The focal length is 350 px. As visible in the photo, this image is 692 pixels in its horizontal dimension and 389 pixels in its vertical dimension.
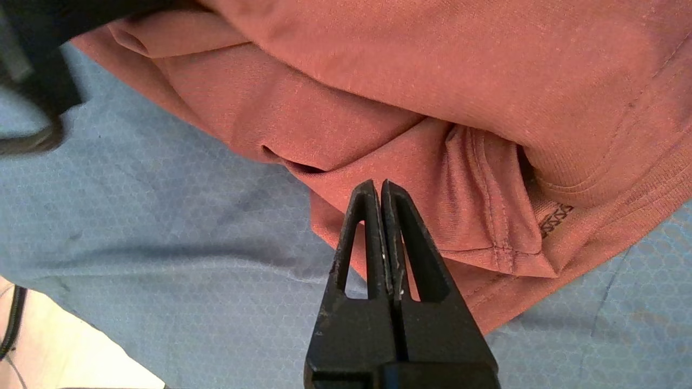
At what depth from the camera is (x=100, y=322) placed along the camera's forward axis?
0.898 feet

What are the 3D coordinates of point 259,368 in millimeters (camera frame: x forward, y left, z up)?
(225, 57, -113)

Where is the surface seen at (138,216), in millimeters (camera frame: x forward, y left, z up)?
(230, 139, -14)

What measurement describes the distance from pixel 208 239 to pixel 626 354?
246 mm

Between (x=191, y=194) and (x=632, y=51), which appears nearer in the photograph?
(x=632, y=51)

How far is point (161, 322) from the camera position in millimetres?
243

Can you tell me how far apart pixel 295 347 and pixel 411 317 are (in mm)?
168

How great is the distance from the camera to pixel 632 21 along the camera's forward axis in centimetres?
14.6

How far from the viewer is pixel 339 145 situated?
0.545ft

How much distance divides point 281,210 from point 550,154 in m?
0.15

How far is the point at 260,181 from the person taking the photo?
8.64 inches

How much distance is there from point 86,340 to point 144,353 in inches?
38.97

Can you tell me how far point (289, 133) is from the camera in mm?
169

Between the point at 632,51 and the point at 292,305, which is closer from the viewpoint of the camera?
the point at 632,51

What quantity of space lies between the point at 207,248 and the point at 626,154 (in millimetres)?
235

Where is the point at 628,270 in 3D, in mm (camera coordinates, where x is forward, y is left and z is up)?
(178, -145, -39)

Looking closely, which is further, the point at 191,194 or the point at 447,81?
the point at 191,194

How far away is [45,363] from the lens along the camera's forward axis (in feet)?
3.36

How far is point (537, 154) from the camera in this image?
152mm

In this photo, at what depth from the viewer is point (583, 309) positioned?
18.4 centimetres

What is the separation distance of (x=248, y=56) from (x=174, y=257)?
13.8 centimetres
